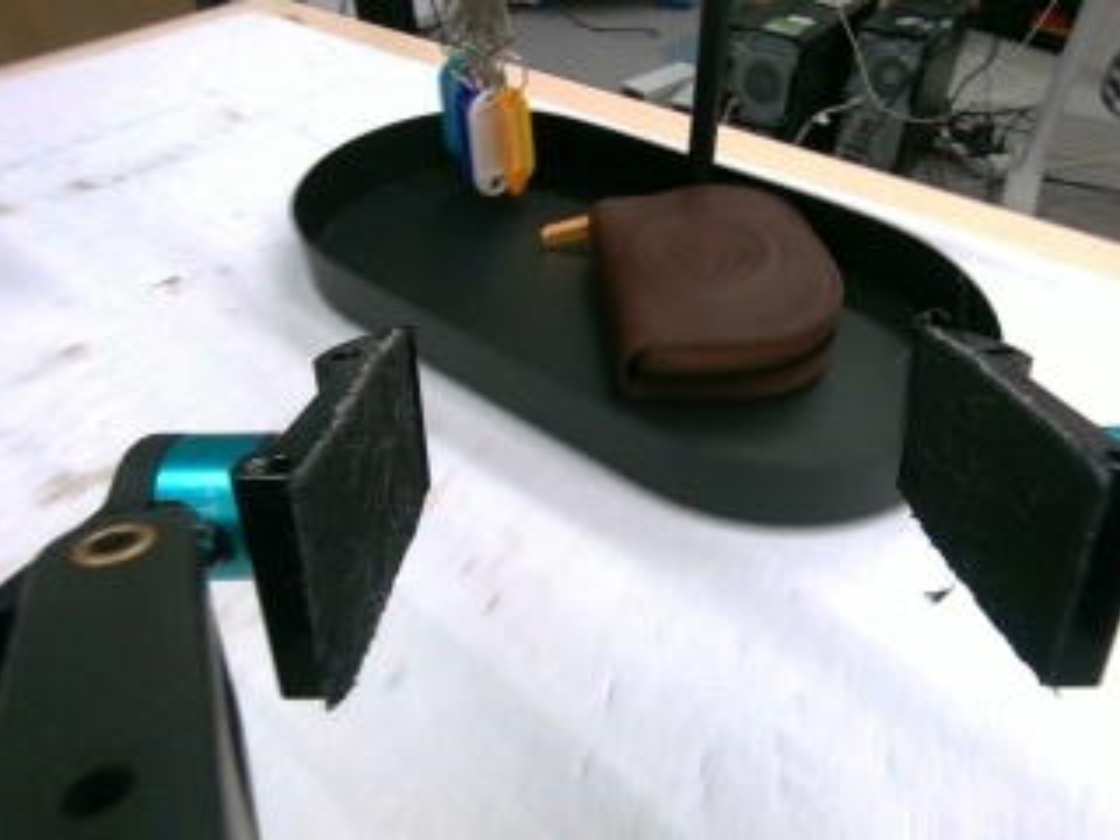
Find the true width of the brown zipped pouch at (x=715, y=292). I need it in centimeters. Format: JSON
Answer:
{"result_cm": 8.3}
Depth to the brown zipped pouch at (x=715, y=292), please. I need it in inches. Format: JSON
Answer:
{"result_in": 10.7}
